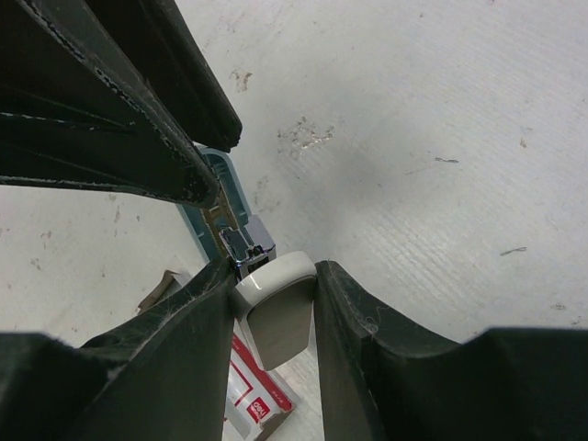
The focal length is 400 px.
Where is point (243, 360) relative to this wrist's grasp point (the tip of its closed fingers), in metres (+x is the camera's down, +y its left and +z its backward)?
(0.063, 0.022, -0.081)

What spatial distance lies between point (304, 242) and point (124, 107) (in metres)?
0.154

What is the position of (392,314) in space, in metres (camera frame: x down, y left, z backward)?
(0.022, -0.023, -0.093)

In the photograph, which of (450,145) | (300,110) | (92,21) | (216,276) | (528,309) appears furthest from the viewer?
(300,110)

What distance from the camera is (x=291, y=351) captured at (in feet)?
0.504

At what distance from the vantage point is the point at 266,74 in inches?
11.16

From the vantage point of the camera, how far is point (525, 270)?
20.5cm

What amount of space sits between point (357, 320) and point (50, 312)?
0.302m

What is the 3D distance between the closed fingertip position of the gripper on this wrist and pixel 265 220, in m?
0.113

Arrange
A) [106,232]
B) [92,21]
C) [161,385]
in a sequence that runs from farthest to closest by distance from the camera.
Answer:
[106,232], [92,21], [161,385]

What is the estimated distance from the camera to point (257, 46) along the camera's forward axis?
29.2 cm

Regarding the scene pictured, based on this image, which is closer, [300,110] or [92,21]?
[92,21]

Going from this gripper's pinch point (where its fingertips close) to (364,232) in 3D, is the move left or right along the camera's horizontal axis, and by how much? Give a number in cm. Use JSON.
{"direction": "right", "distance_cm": 4.9}

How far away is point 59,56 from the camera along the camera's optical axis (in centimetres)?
10.1

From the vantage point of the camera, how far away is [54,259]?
31.4cm

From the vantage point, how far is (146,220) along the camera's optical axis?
0.957 ft

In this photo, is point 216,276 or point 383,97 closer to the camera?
point 216,276

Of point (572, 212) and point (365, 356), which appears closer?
point (365, 356)

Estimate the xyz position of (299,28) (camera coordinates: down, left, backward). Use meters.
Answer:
(-0.137, -0.003, -0.283)

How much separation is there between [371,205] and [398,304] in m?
0.059

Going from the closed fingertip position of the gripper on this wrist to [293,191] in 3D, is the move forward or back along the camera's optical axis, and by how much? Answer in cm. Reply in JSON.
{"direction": "forward", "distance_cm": 10.8}

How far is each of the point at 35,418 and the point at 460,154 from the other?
0.233m

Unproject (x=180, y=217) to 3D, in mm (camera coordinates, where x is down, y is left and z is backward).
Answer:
(-2, 81, -282)

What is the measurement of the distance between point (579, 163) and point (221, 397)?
0.681 feet

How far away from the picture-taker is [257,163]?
10.66 inches

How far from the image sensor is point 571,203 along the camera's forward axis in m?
0.205

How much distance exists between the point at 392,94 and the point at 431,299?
12.6cm
